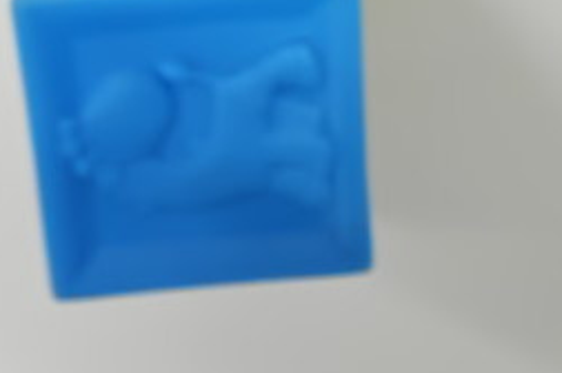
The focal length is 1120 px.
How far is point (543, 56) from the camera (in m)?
0.280
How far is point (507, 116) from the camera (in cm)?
28.4
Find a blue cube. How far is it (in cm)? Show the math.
Position in the image: (189, 45)
Opposite edges: (30, 116), (359, 85)
Span in pixels = sqrt((359 - 30)**2 + (116 - 85)**2) = 330 px
True span ~ 5.2 cm
Depth = focal length * true span / span in pixels = 1120 * 5.2 / 330 = 17.6 cm
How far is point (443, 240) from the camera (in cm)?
29.4
